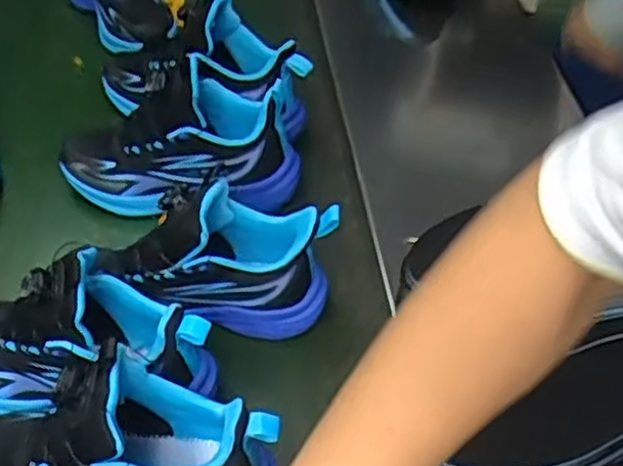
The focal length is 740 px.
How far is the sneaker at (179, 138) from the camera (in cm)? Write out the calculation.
Edges: (58, 163), (297, 153)
Actual size across the line of sight ≈ 21.6 cm
Size in the image = √((297 - 58)² + (163 - 153)²) = 239 px
Depth = focal length × actual size / size in the image = 740 × 21.6 / 239 = 66.9 cm
